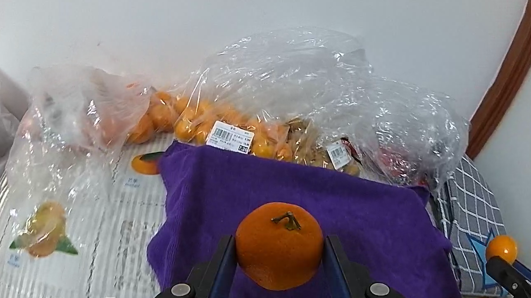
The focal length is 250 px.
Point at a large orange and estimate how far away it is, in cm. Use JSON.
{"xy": [277, 239], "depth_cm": 10.4}
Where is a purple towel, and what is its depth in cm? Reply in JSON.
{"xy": [383, 226], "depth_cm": 33.0}
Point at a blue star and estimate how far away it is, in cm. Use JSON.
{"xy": [479, 244], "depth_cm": 34.5}
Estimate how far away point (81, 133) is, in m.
0.213
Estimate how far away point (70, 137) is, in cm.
20.7
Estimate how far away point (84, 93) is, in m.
0.210
